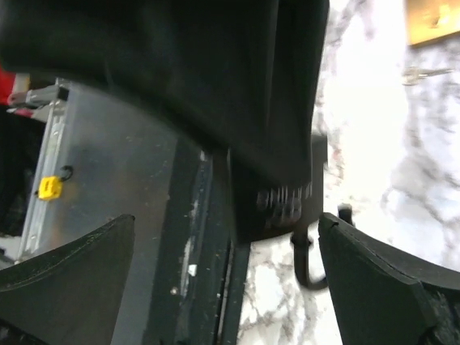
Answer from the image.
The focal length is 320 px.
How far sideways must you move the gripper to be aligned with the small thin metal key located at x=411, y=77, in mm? 188 mm to the right
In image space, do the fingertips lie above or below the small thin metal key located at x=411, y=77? below
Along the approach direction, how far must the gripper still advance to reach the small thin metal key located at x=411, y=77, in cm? roughly 21.1 cm
